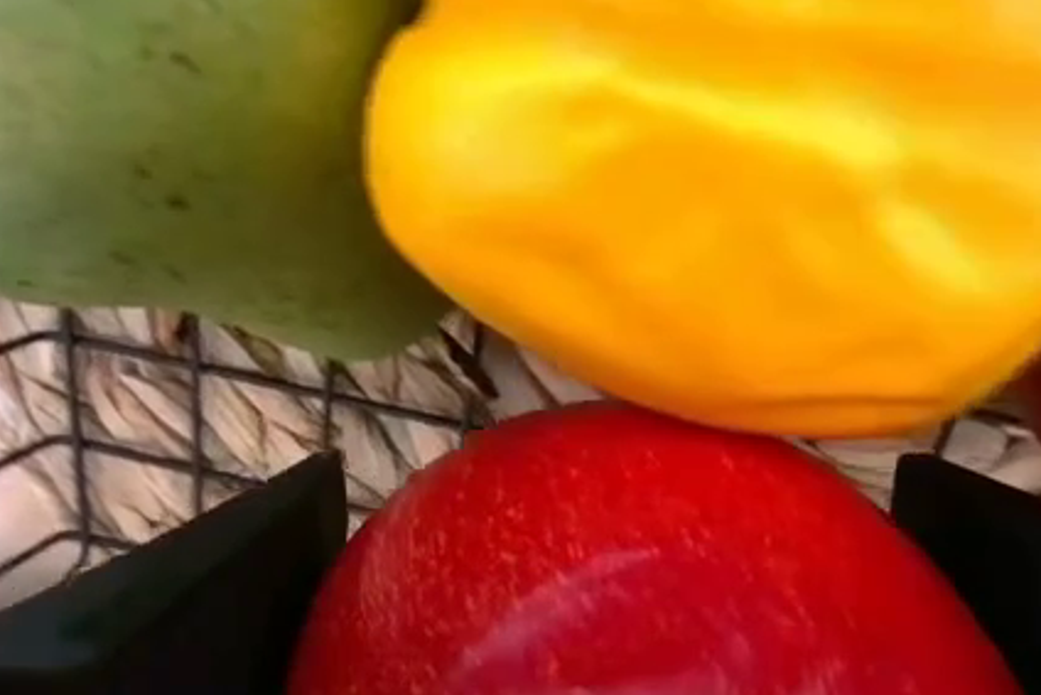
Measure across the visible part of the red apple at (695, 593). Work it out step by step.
Physical size ≈ 6.2 cm
Edges: (320, 593), (951, 593)
Apparent size = 951 - 320 = 631 px
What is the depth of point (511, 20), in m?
0.063
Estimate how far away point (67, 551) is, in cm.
20.0
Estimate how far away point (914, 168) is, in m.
0.060
